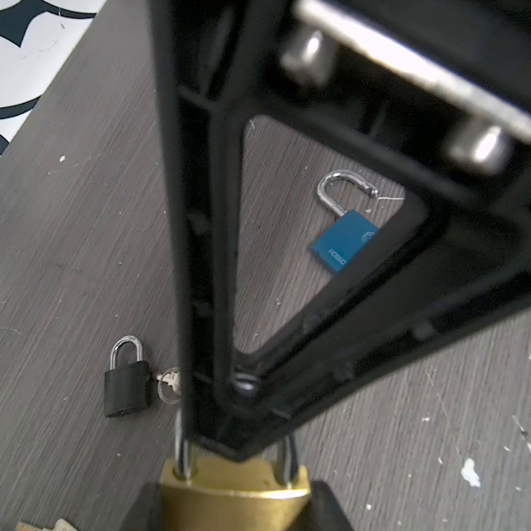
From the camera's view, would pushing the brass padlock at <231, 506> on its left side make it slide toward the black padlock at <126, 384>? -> no
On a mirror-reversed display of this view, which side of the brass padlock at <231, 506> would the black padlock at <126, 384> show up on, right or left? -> right
